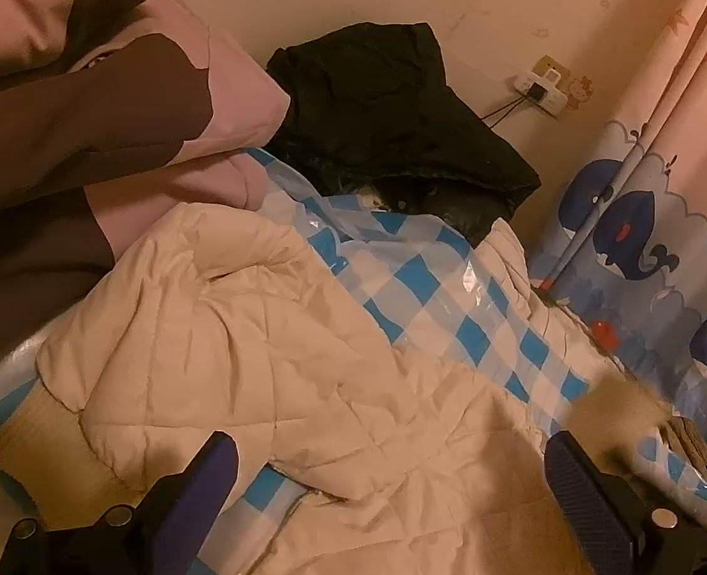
Is the camera more than 8.7 inches away from the spot at pixel (560, 399)?
=> yes
If you stretched a string from the spot at pixel (572, 464) straight to the spot at pixel (634, 283), how long would it be? A rough figure will do.
=> The 3D distance between the spot at pixel (572, 464) and the spot at pixel (634, 283) comes to 38 inches.
How far off is the spot at pixel (634, 283) from whoever took this picture? A rough figure will do.
=> Looking through the camera, the spot at pixel (634, 283) is about 31 inches away.
So which is further, the spot at pixel (162, 140) or the spot at pixel (529, 391)?
=> Depth comparison of the spot at pixel (162, 140) and the spot at pixel (529, 391): the farther is the spot at pixel (529, 391).
What's the depth to the spot at pixel (346, 76)? A rough figure will do.
=> The depth of the spot at pixel (346, 76) is 20 inches.
What's the z-distance of the spot at pixel (71, 349) from the camera? A rough figure will do.
=> By my estimate, the spot at pixel (71, 349) is 5 inches from the camera.
What depth would a depth sensor at the camera report for the spot at pixel (572, 464)? A rough figure will do.
=> In camera coordinates, the spot at pixel (572, 464) has a depth of 3 inches.
